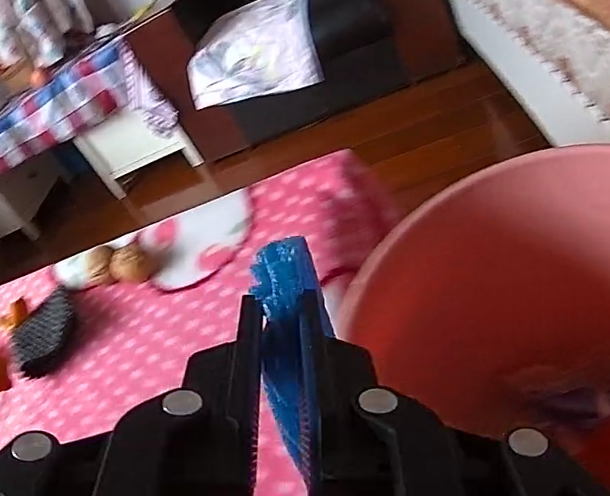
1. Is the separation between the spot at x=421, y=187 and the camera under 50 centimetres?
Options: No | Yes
No
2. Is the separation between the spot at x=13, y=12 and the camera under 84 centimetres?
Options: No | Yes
No
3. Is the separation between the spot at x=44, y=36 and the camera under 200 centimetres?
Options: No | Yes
Yes
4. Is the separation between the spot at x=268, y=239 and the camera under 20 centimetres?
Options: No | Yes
No
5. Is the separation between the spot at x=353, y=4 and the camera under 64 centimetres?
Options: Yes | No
No
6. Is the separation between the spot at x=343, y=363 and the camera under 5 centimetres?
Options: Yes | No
No
